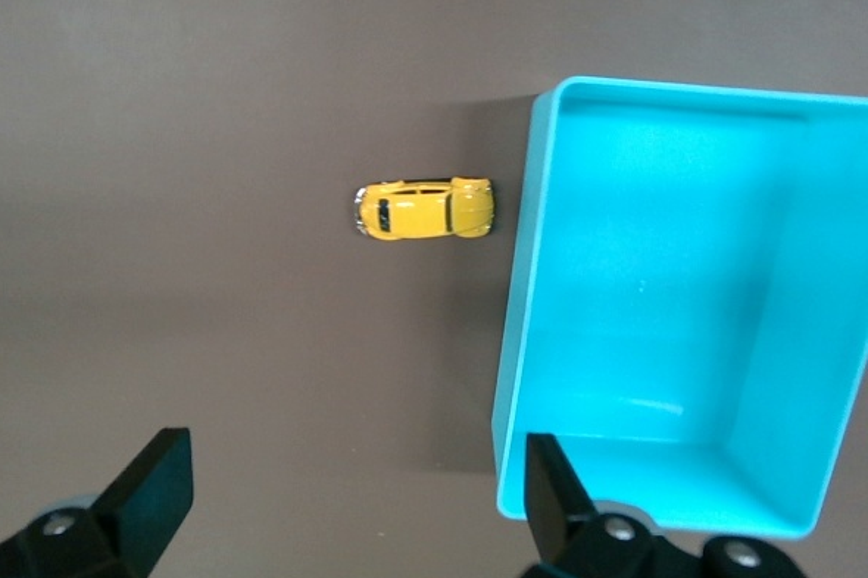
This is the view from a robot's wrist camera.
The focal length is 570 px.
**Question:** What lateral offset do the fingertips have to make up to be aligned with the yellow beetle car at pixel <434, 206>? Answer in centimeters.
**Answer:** right: 4.0

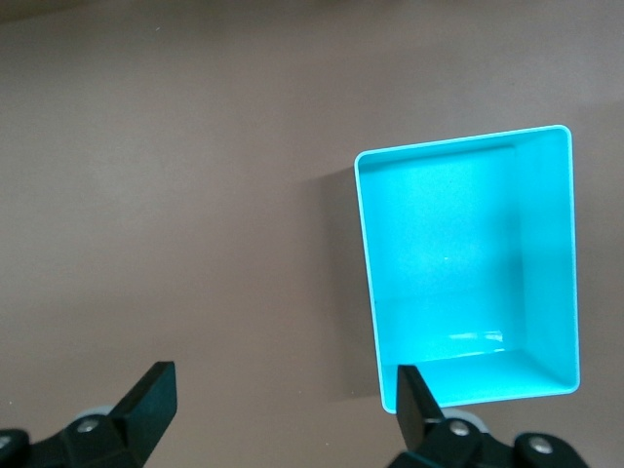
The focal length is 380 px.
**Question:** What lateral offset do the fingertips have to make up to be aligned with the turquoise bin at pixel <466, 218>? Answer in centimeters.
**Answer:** right: 22.9

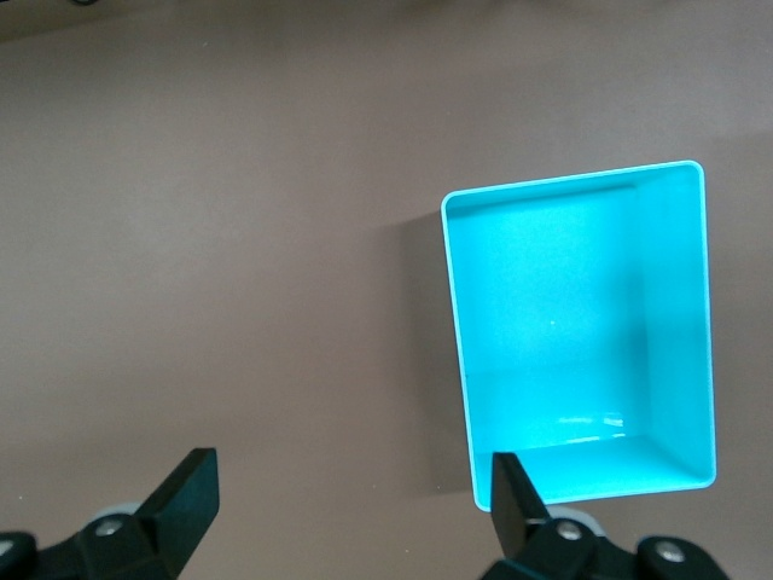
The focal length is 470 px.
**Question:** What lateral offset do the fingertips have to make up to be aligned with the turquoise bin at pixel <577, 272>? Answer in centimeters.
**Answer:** right: 23.3

